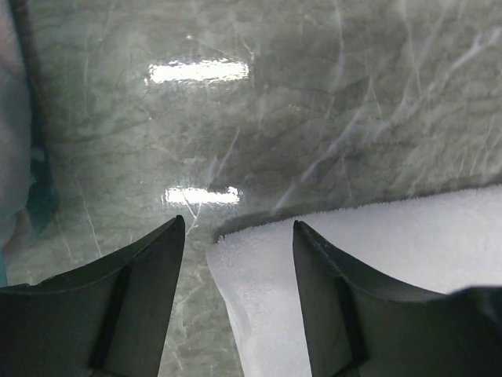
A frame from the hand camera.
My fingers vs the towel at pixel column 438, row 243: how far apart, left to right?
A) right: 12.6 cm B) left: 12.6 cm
A)
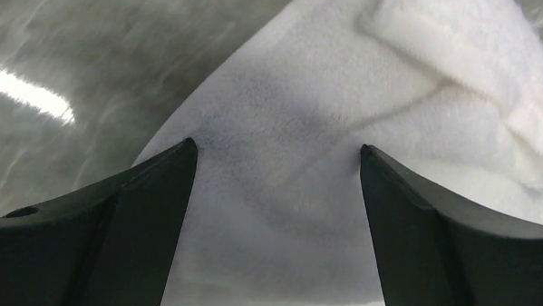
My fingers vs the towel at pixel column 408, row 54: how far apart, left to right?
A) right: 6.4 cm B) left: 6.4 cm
A)
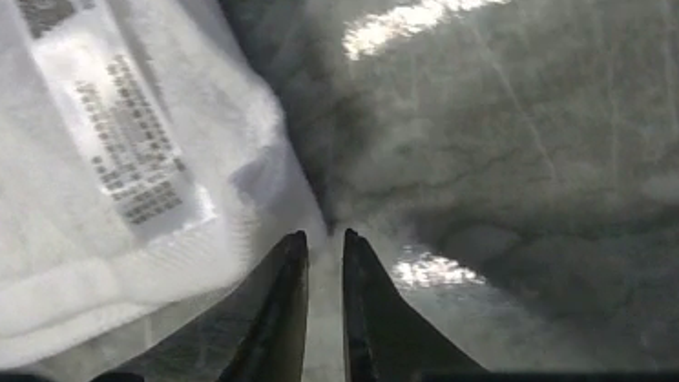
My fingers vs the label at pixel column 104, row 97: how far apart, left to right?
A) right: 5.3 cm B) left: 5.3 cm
B)
